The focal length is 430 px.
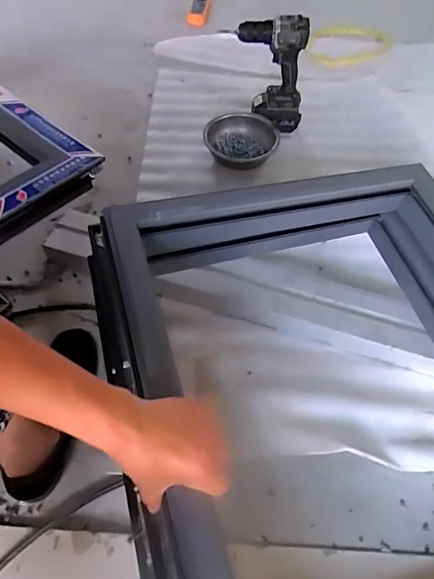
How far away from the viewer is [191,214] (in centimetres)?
62.0

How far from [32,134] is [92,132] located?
1.391 feet

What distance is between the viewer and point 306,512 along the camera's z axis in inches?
24.59

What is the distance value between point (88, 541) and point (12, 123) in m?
0.70

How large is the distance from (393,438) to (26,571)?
55.3 centimetres

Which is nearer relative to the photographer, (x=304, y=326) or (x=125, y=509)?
(x=125, y=509)

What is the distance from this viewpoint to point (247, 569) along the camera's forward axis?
580 millimetres

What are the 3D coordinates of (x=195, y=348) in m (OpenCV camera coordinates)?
(-0.036, 0.099, 0.725)

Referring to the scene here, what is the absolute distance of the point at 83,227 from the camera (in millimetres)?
854

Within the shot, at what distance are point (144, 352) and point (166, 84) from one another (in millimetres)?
932

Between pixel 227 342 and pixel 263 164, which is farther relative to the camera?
pixel 263 164

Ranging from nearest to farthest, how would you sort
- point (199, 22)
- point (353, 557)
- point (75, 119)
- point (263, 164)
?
1. point (353, 557)
2. point (263, 164)
3. point (75, 119)
4. point (199, 22)

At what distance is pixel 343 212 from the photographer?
72.5 cm

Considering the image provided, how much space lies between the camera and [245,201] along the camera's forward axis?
0.64 m

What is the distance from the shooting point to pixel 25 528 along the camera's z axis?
1.967 feet

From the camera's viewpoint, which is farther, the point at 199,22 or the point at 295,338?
the point at 199,22

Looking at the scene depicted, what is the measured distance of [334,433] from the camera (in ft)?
2.10

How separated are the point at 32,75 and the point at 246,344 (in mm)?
917

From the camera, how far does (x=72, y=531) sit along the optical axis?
598mm

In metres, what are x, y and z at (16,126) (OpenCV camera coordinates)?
(-0.360, -0.293, 0.777)

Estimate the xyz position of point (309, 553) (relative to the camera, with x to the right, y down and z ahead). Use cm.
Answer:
(12.8, 36.5, 59.8)

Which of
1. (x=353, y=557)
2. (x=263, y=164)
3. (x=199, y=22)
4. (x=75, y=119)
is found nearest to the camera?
(x=353, y=557)

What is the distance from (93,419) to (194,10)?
1556mm
